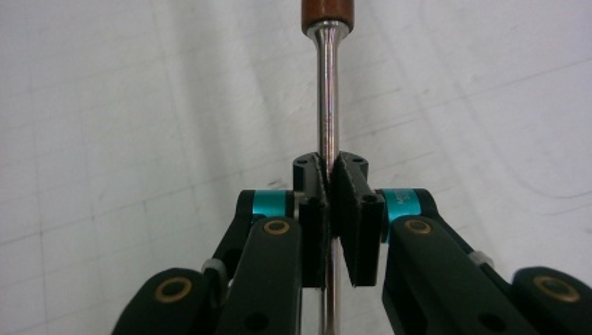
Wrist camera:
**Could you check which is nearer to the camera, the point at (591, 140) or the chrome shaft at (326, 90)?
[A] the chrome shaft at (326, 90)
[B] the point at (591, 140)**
A

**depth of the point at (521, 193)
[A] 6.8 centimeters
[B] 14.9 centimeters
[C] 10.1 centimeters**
B

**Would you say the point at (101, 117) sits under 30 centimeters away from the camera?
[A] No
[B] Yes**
B

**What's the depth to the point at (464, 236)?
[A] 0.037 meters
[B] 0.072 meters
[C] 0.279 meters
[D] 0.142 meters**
D

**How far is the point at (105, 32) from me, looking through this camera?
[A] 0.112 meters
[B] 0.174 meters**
B

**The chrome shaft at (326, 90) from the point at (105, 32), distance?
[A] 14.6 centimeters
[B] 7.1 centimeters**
A

